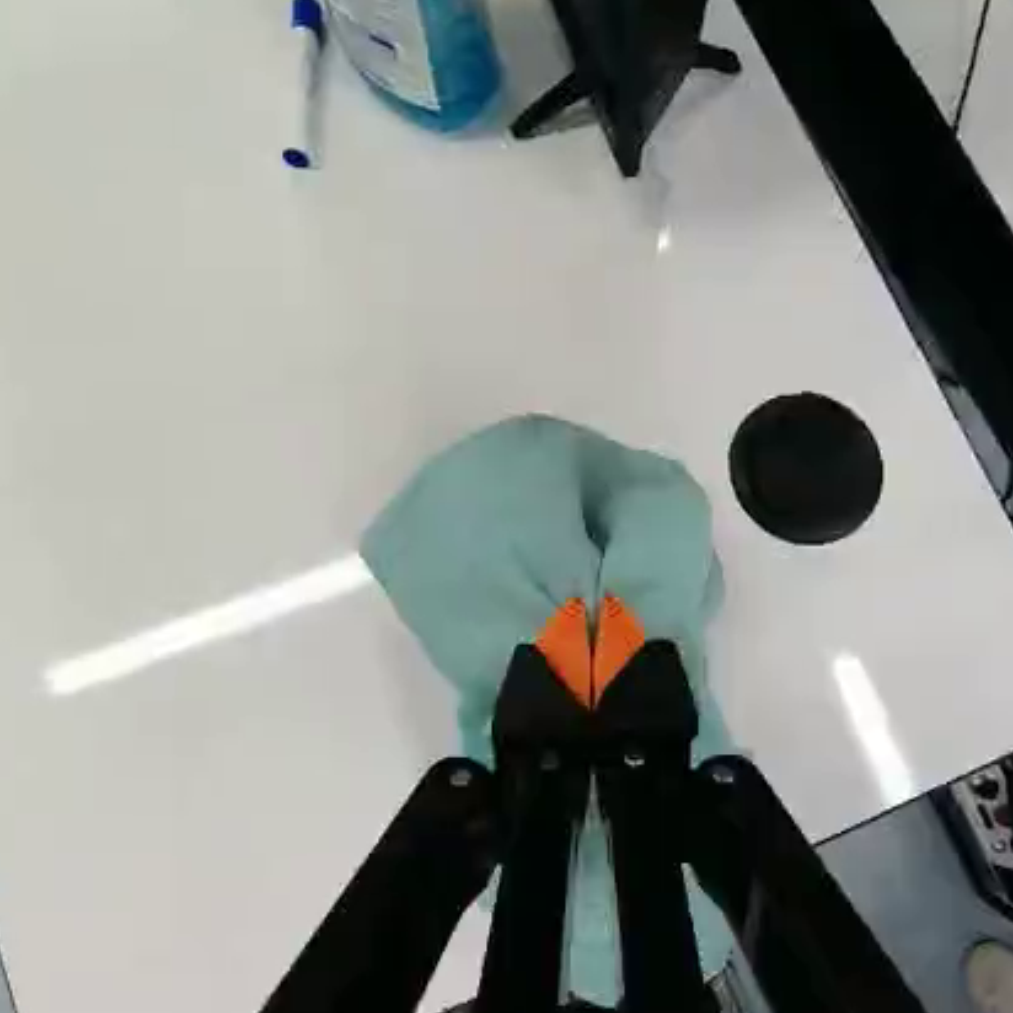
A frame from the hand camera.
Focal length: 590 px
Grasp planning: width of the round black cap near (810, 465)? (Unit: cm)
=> 8.9 centimetres wide.
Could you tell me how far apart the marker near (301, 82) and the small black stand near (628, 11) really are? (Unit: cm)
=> It's about 23.8 centimetres.
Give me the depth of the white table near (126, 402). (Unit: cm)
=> Roughly 34.2 centimetres from the viewpoint.
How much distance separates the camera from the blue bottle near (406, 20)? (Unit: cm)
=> It's roughly 29.9 centimetres from the lens.
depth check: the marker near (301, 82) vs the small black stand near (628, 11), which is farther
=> the marker
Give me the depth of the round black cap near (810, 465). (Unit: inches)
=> It's roughly 13.3 inches from the lens.
